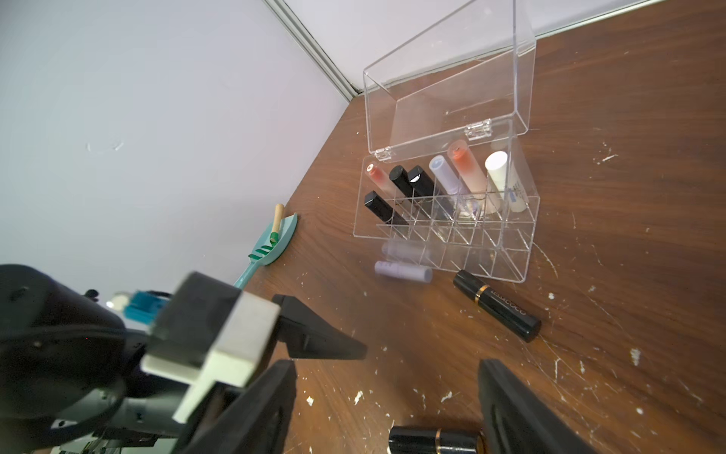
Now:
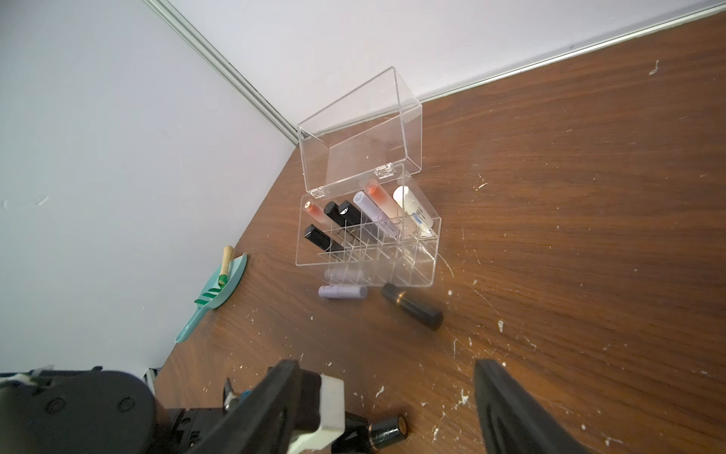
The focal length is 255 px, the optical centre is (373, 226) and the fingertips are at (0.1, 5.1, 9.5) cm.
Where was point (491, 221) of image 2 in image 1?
[623, 208]
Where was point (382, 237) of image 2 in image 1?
[458, 213]
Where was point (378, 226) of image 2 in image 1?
[454, 201]
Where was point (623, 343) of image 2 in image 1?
out of view
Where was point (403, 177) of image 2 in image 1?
[503, 139]
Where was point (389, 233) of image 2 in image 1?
[466, 210]
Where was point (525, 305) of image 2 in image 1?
[682, 337]
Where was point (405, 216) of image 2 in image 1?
[494, 192]
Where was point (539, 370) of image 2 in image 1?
[707, 437]
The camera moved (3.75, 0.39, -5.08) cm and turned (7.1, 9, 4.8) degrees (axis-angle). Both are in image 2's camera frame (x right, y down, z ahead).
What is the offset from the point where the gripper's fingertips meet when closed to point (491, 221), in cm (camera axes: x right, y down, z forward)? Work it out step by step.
Match in image 1: (623, 208)
Lens distortion: small
Without the rotation = (623, 208) rotated by (-7.1, -9, -4.8) degrees = (553, 223)
Disparity in x = 553 - 491 = 62 px
Pixels from centre = 553 - 373 = 180 px
Depth = (focal length · move right - pixels from centre · move ahead) / disparity = (255 · 3.75 - 180 · (-5.08)) / 62 = (956.25 - (-914.4)) / 62 = 1870.65 / 62 = 30.2 cm
Right of the camera = (x - centre x) · depth / focal length = (491 - 373) · 30.2 / 255 = 14.0 cm
Down from the camera = (y - centre y) · depth / focal length = (221 - 226) · 30.2 / 255 = -0.6 cm
Offset = (right, down, depth) - fingertips = (14.0, -0.6, 30.2) - (0.1, 5.1, 9.5) = (13.9, -5.7, 20.7) cm
Between the fingers? no
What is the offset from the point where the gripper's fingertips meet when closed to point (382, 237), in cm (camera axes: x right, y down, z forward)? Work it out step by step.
Match in image 1: (458, 213)
Lens distortion: small
Without the rotation = (458, 213) rotated by (-7.1, -9, -4.8) degrees = (415, 239)
Disparity in x = 415 - 382 = 33 px
Pixels from centre = 415 - 373 = 42 px
Depth = (focal length · move right - pixels from centre · move ahead) / disparity = (255 · 3.75 - 42 · (-5.08)) / 33 = (956.25 - (-213.36)) / 33 = 1169.61 / 33 = 35.4 cm
Right of the camera ≈ 1.1 cm
Down from the camera ≈ 1.3 cm
Offset = (right, down, depth) - fingertips = (1.1, 1.3, 35.4) - (0.1, 5.1, 9.5) = (1.0, -3.8, 25.9) cm
Between the fingers? no
